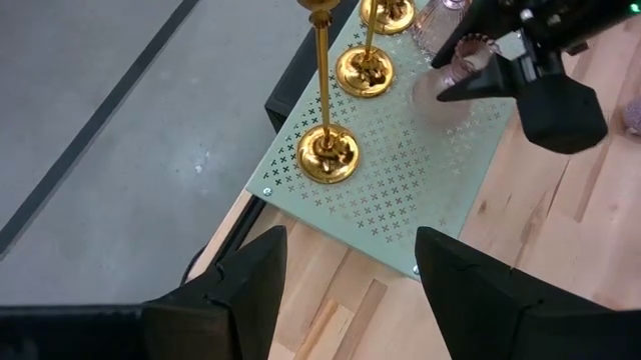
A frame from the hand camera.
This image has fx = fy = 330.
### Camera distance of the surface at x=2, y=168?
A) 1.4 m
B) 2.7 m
A

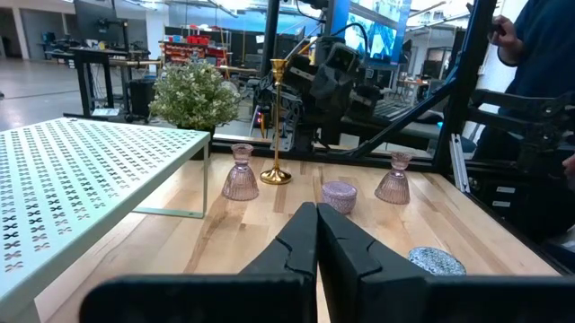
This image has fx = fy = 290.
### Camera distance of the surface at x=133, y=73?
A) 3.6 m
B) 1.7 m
A

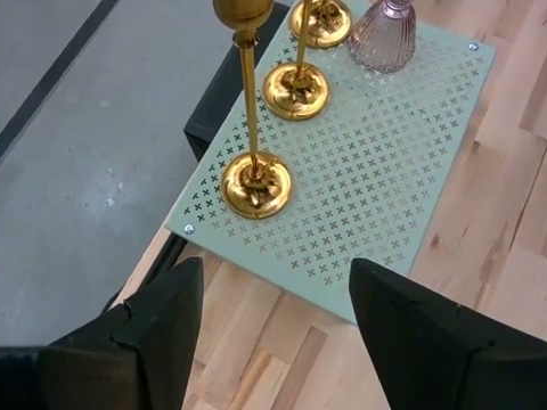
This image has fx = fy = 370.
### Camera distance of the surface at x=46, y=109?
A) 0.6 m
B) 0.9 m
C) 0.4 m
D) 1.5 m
D

